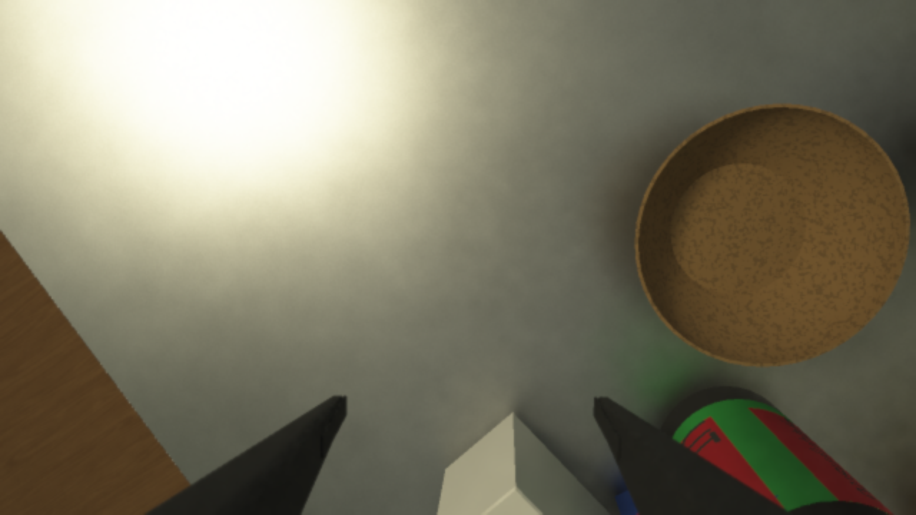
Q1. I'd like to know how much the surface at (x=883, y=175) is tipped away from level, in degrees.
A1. 74°

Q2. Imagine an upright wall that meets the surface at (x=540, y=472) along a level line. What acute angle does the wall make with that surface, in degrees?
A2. 0°

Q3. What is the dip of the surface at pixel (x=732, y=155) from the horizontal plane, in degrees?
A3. 47°

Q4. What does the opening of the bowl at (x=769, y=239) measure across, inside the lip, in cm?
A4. 9.3 cm

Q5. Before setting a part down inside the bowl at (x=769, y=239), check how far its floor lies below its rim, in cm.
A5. 3.1 cm

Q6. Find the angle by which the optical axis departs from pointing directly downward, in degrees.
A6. 10°

